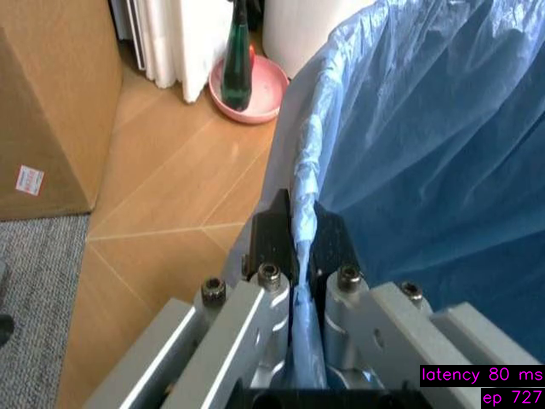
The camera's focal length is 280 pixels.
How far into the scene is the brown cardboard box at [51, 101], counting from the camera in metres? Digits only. 0.388
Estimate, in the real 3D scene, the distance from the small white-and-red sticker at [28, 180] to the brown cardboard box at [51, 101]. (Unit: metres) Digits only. 0.118
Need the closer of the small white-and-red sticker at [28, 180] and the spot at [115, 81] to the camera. small white-and-red sticker at [28, 180]
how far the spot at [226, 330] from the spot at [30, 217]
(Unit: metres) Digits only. 0.581
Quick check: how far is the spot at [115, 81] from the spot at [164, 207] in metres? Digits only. 0.268
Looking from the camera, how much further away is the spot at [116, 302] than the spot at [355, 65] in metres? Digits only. 0.295
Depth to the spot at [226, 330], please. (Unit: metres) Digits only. 0.072
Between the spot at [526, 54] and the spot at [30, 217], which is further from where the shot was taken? spot at [30, 217]
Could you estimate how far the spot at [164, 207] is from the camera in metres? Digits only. 0.542
